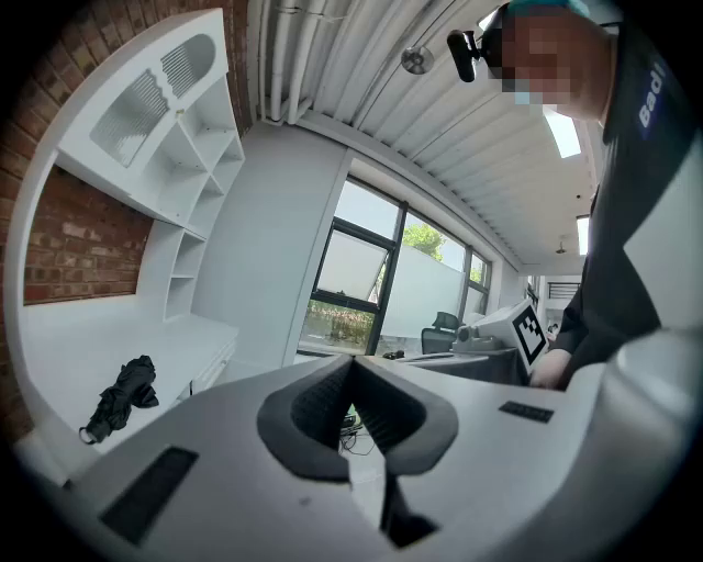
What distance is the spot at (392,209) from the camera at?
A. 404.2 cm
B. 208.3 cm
B.
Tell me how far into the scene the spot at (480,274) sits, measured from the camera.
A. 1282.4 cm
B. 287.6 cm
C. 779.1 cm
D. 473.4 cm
B.
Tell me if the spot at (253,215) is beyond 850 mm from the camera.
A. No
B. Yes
B.
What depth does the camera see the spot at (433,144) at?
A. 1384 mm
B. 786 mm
A.
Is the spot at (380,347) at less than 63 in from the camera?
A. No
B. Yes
A.
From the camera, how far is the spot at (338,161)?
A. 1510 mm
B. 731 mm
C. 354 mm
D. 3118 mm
A.
